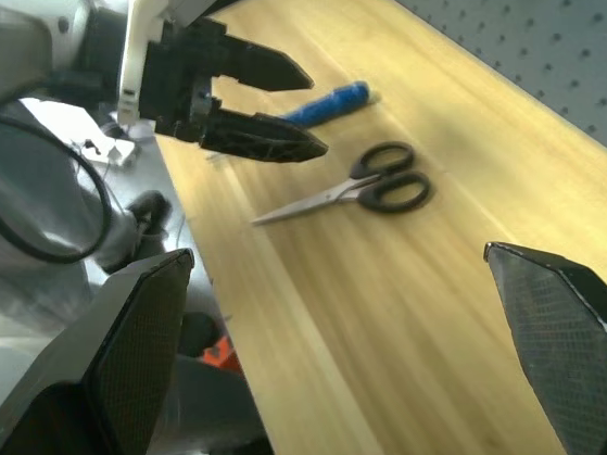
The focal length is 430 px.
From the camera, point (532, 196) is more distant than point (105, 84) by 6.8cm.
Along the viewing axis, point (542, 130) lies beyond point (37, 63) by 11.1cm.
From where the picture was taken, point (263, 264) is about 31.1cm away.
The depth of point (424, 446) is 22.6cm.
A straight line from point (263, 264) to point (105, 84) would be 15.5cm long.
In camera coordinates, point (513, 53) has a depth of 33.3cm.
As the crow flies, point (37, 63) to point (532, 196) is 30.3cm.
